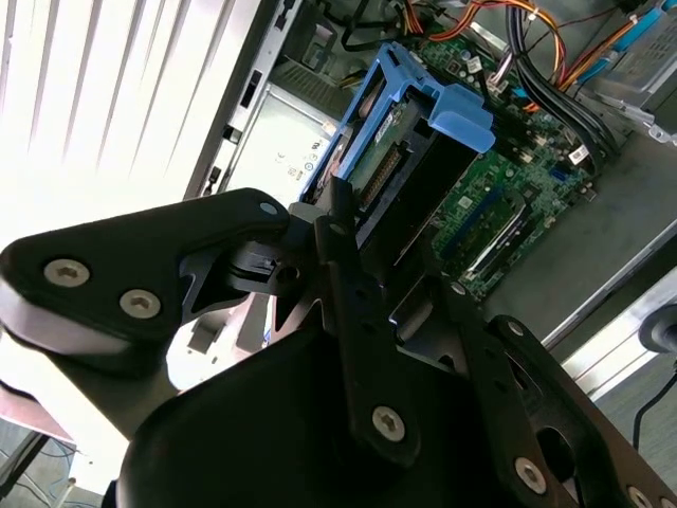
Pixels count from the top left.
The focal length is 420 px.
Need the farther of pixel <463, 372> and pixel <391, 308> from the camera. Pixel <391, 308>.
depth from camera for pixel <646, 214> Roughly 362 millimeters.
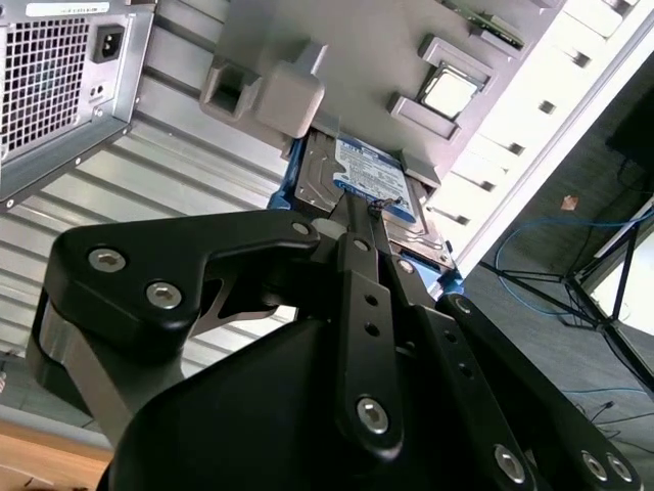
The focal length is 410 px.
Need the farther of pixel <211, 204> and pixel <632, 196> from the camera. Pixel <632, 196>.
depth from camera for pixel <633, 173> Roughly 1185 millimeters.
